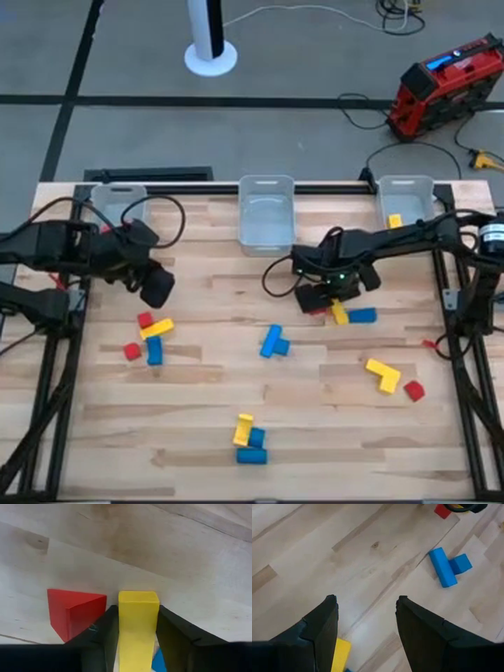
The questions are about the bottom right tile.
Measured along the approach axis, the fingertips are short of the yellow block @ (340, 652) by 4.7 in.
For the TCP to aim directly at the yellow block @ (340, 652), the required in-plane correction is 1.0 in to the left and 5.9 in down.
